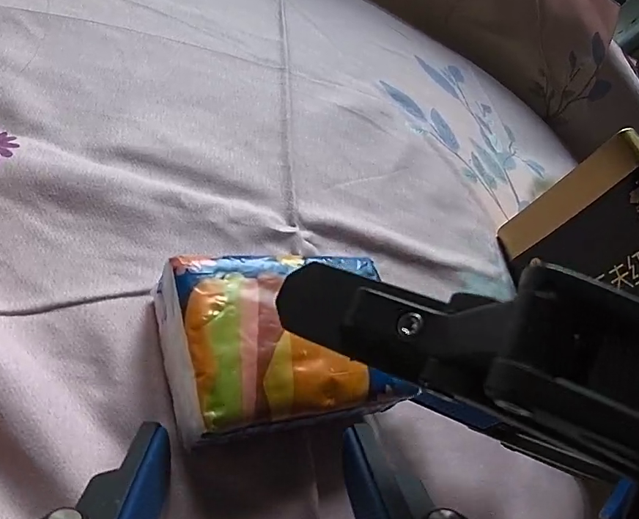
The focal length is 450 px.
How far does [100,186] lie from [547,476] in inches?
9.26

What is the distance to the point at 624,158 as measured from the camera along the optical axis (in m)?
0.20

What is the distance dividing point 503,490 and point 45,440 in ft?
0.58

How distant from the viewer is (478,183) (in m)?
0.30

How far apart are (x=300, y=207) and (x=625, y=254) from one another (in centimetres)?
17.1

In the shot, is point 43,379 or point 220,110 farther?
point 220,110

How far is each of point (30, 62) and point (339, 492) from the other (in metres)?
0.20

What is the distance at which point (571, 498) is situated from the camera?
189 mm

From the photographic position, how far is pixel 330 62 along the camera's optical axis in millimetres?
277

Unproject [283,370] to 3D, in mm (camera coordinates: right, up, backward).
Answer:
(-9, -28, -109)

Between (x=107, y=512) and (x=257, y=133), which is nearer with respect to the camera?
(x=107, y=512)

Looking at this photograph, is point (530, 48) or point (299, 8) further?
point (530, 48)

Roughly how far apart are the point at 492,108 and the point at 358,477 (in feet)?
1.41

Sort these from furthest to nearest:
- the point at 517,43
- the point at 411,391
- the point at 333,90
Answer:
the point at 517,43 → the point at 333,90 → the point at 411,391

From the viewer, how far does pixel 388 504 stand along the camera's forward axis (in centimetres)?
8.1

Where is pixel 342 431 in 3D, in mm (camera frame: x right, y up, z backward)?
(8, -55, -138)

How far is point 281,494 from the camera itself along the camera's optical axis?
115 millimetres

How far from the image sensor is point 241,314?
0.369 feet

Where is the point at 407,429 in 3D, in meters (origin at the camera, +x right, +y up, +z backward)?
(0.033, -0.061, -0.155)

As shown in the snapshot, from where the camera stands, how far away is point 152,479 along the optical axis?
0.09 metres

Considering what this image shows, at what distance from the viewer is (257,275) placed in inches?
4.80

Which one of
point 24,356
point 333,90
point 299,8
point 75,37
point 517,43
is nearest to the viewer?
point 24,356

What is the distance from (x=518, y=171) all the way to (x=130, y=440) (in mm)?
374
